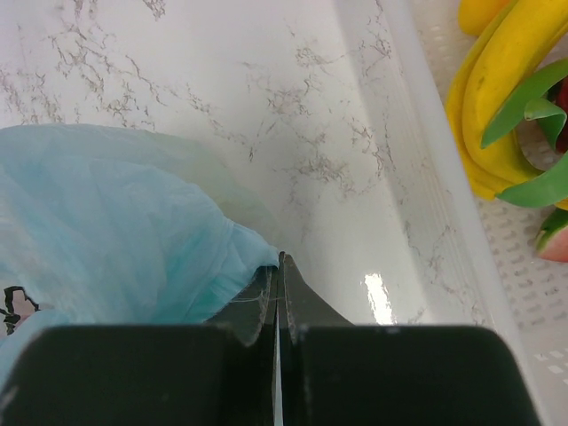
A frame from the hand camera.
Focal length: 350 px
Q1. Could you tell me how far apart pixel (453,176) and pixel (316,82) really are?
Options: 17.0 centimeters | 10.9 centimeters | 7.0 centimeters
A1. 17.0 centimeters

Q2. How far is pixel (354,132) from pixel (72,35)?
Options: 62.6 centimeters | 30.2 centimeters
A2. 30.2 centimeters

Q3. Is the camera closer to pixel (453,176) than to pixel (358,134)?
Options: Yes | No
A3. Yes

